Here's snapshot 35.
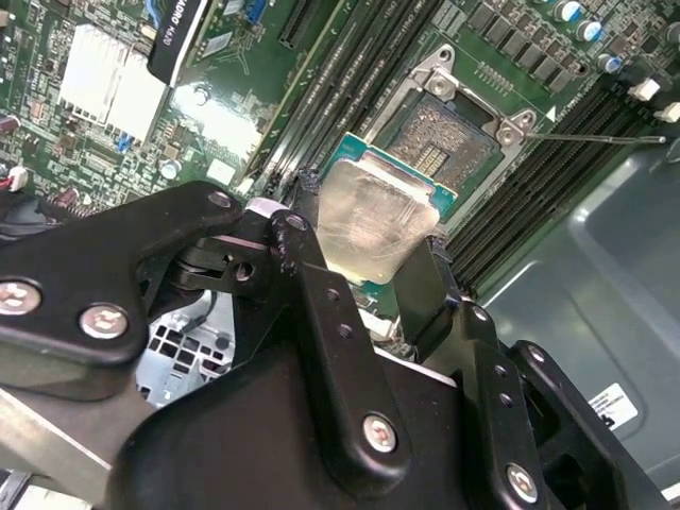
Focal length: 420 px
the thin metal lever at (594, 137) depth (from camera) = 22.3 centimeters
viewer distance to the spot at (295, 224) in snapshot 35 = 11.3 centimeters
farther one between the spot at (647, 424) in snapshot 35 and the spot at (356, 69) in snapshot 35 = the spot at (356, 69) in snapshot 35
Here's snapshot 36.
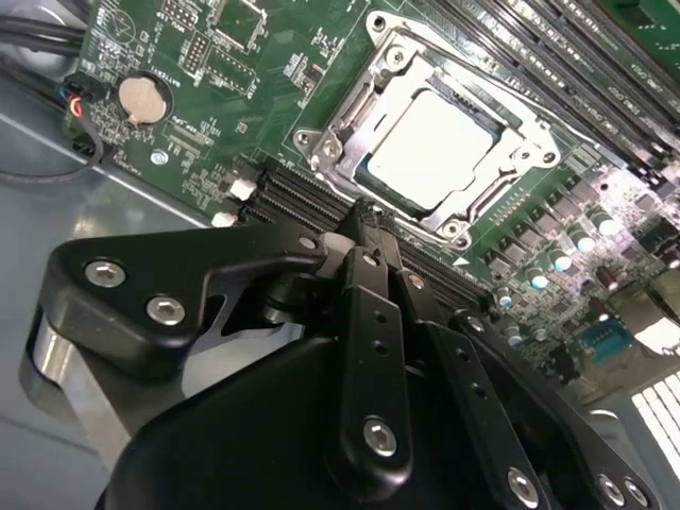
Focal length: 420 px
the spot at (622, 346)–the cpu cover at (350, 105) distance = 19.9 centimeters
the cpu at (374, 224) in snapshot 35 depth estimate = 14.7 centimeters
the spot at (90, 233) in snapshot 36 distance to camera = 17.0 centimeters
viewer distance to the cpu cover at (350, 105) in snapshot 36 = 17.4 centimeters
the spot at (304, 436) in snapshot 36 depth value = 6.5 centimeters
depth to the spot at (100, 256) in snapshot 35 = 7.0 centimeters
